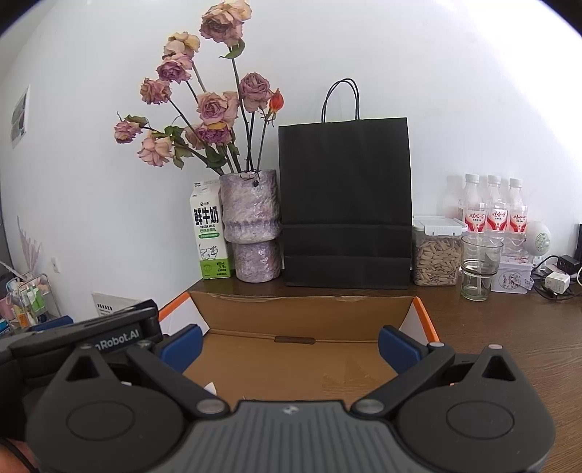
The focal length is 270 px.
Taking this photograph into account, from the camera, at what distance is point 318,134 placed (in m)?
0.484

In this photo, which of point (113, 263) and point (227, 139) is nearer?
point (227, 139)

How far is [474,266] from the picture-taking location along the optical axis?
43.1 cm

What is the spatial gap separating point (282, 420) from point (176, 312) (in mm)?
350

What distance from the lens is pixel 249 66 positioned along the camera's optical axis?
54.0cm

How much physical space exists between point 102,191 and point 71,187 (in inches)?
10.59

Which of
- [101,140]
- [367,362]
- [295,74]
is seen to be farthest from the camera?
[101,140]

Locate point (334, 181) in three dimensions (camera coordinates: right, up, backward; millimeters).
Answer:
(83, 155, -497)

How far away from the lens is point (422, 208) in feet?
1.840

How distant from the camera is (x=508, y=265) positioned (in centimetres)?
41.3

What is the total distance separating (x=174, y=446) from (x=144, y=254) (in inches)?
36.70

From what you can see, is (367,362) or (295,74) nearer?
(367,362)

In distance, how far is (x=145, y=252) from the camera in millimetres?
832

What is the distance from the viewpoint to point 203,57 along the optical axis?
21.83 inches

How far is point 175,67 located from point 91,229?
85.4 cm

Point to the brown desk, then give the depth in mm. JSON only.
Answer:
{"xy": [509, 327], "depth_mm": 325}

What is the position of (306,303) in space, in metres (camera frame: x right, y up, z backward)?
(0.019, -0.055, -0.361)

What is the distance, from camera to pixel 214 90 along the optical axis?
0.585 metres
